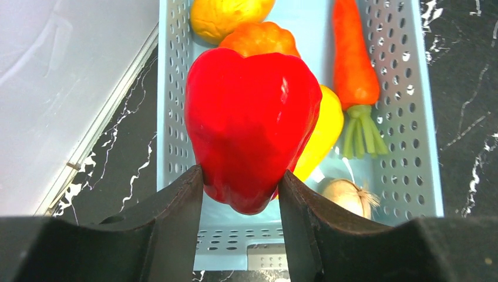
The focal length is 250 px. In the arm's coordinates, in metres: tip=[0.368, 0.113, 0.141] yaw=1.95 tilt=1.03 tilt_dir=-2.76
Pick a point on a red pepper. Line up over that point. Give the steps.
Red pepper: pixel (253, 95)
Spot straight below the gripper: (240, 173)
Offset right in the picture ≈ 0.006 m
Offset up in the picture ≈ 0.029 m
Picture right, in the arm's axes = (cos(yaw), sin(yaw)) = (cos(1.95), sin(1.95)) = (-0.370, 0.929)
Picture up, in the arm's axes = (-sin(yaw), cos(yaw)) = (-0.929, -0.370)
Move = offset right × picture right + offset up × picture up = 0.006 × (-0.370, 0.929) + 0.029 × (-0.929, -0.370) = (-0.029, -0.005) m
Target = tip + move = (0.368, 0.113) + (-0.029, -0.005) = (0.339, 0.108) m
Length of the move = √((-0.029)² + (-0.005)²) = 0.029 m
Already lined up (within 0.02 m)? 0.029 ≥ 0.02, so no
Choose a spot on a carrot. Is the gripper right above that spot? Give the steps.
Carrot: pixel (357, 88)
Spot straight below the gripper: (240, 173)
Offset right in the picture ≈ 0.110 m
Offset up in the picture ≈ 0.083 m
Picture right, in the arm's axes = (cos(yaw), sin(yaw)) = (cos(1.95), sin(1.95)) = (-0.370, 0.929)
Picture up, in the arm's axes = (-sin(yaw), cos(yaw)) = (-0.929, -0.370)
Move = offset right × picture right + offset up × picture up = 0.110 × (-0.370, 0.929) + 0.083 × (-0.929, -0.370) = (-0.118, 0.071) m
Target = tip + move = (0.368, 0.113) + (-0.118, 0.071) = (0.250, 0.184) m
Length of the move = √((-0.118)² + 0.071²) = 0.138 m
Lined up (within 0.02 m)? 0.138 ≥ 0.02, so no
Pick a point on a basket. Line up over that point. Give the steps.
Basket: pixel (400, 174)
Spot straight below the gripper: (240, 173)
Offset right in the picture ≈ 0.138 m
Offset up in the picture ≈ 0.001 m
Picture right, in the arm's axes = (cos(yaw), sin(yaw)) = (cos(1.95), sin(1.95)) = (-0.370, 0.929)
Picture up, in the arm's axes = (-sin(yaw), cos(yaw)) = (-0.929, -0.370)
Move = offset right × picture right + offset up × picture up = 0.138 × (-0.370, 0.929) + 0.001 × (-0.929, -0.370) = (-0.052, 0.128) m
Target = tip + move = (0.368, 0.113) + (-0.052, 0.128) = (0.316, 0.241) m
Length of the move = √((-0.052)² + 0.128²) = 0.138 m
Already lined up (within 0.02 m)? 0.138 ≥ 0.02, so no
